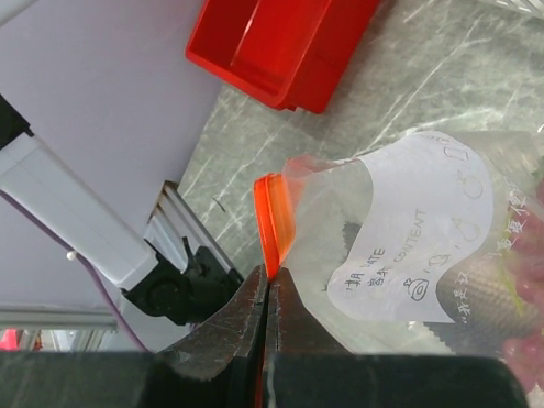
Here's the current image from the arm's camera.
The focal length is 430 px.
> what is distance of pixel column 143, row 406 to the camera
In inches, please.
1.3 inches.
> Estimate, in the real 3D scene, the distance from pixel column 180, row 198 to pixel column 150, row 280. In inches, please.
11.5 inches.
> closer one? pixel column 198, row 309 / pixel column 180, row 198
Pixel column 198, row 309.
> Measure how far pixel column 56, row 219 and pixel column 143, row 406 are from each other. In inches, please.
17.2 inches.
> Give me the range from the camera to pixel column 56, row 219. In inches, please.
16.6 inches.
> Next: pixel column 270, row 74 or pixel column 150, row 280, which is closer to the camera?
Pixel column 150, row 280.
> I want to know how far pixel column 198, row 309 is from pixel column 270, row 74. In inches, please.
13.5 inches.
